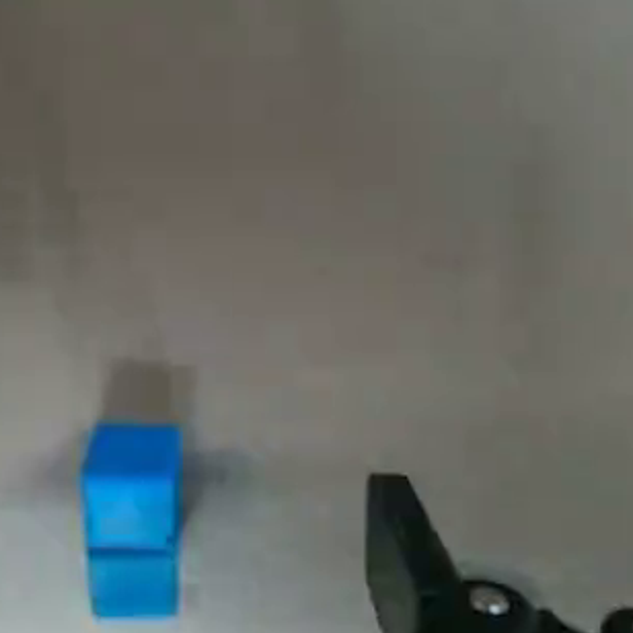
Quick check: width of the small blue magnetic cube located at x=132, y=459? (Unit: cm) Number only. 2.0
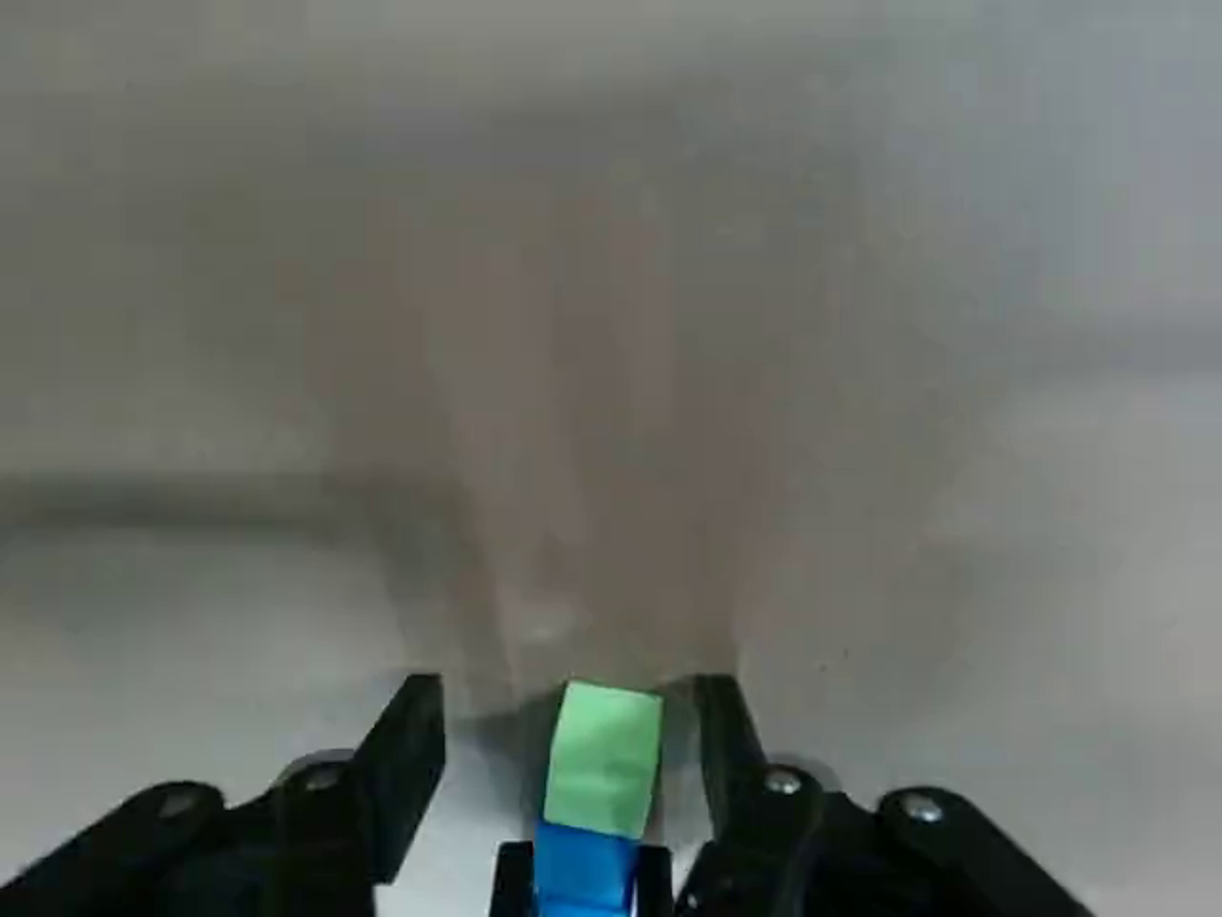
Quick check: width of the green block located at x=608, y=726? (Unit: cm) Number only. 2.1
